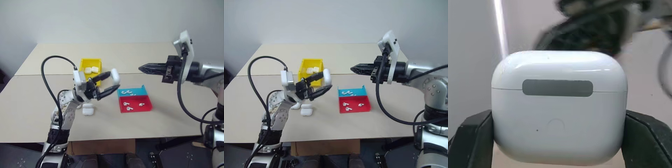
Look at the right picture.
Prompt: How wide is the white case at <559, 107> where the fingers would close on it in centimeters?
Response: 4.9

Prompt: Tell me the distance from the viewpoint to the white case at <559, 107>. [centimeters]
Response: 8.9

